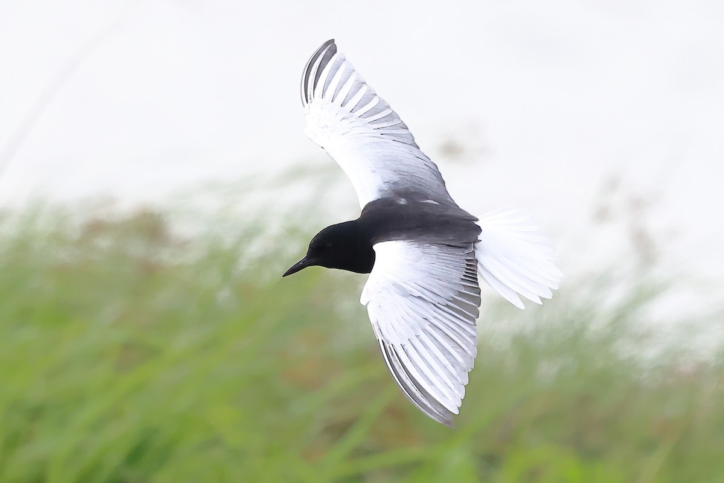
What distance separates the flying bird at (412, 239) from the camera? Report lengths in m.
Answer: About 1.222m
